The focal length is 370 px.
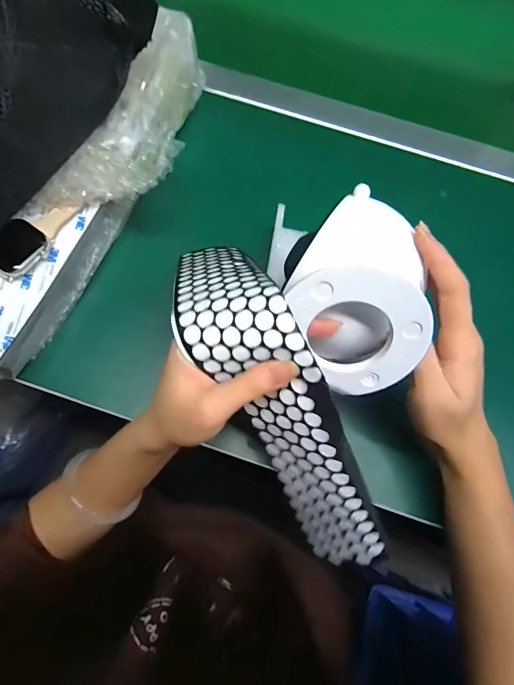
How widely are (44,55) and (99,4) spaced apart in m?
0.056

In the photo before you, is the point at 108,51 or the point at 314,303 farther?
the point at 108,51

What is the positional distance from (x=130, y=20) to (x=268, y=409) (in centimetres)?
32.1

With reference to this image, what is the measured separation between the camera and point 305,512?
238 mm

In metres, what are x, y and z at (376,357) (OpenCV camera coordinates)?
(0.069, 0.009, 0.211)

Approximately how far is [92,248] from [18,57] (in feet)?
0.436

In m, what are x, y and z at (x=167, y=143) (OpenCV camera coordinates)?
(-0.070, -0.155, 0.285)

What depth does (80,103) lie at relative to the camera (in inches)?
11.82

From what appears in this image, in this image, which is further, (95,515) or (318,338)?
(95,515)

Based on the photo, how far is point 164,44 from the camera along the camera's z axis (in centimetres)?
31.4

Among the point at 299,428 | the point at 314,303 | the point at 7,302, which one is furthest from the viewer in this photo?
the point at 7,302

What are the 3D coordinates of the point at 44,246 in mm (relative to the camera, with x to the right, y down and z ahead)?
(-159, -72, 273)

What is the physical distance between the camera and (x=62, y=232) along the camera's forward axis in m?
0.290

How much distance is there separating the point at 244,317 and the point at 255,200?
0.277m

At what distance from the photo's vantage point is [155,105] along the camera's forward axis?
314 millimetres

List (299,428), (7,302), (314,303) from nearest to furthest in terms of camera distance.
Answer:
(314,303)
(299,428)
(7,302)

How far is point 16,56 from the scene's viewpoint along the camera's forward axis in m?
0.251

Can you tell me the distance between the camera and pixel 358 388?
224mm

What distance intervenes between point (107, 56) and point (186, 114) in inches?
3.45

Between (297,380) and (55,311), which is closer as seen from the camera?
(297,380)

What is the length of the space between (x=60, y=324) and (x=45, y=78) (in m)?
0.185

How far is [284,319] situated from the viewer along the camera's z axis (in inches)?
7.35

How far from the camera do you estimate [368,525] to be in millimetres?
230
